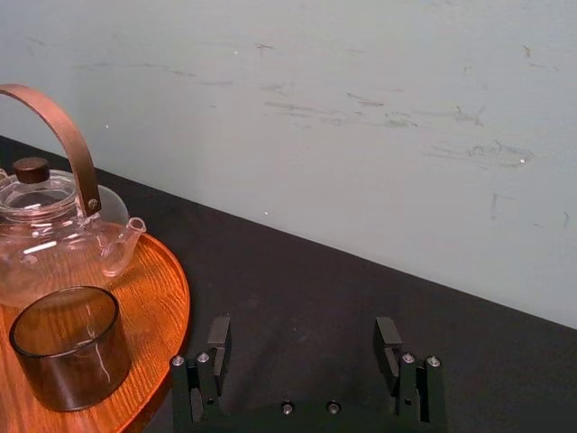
Q1. pixel (x=65, y=395) vs the tray at (x=167, y=298), which is further away
A1. the tray at (x=167, y=298)

Q2. depth of pixel (x=86, y=309)
A rough figure will do. Say it as you would aloud.
A2. twenty-eight centimetres

Q3. Determine whether pixel (x=272, y=92) is positioned at a distance of less than 60 centimetres from the camera.
A3. yep

Q4. From where the camera stands, is pixel (x=281, y=353) or pixel (x=254, y=152) closer?
A4. pixel (x=281, y=353)

Q5. Is pixel (x=264, y=109) in excess of 32 centimetres from the lens?
A5. yep

Q6. the camera and pixel (x=354, y=24) less than 20 centimetres apart?
A6. nope

Q7. Based on this photo, what's the distance between the tray at (x=167, y=298) and pixel (x=272, y=92)? A rough figure will do. Say it as you would aloud.
A7. twenty-five centimetres

Q8. How far from pixel (x=86, y=309) is pixel (x=354, y=24)? A rough figure will do. Say it as you would aloud.
A8. thirty-four centimetres

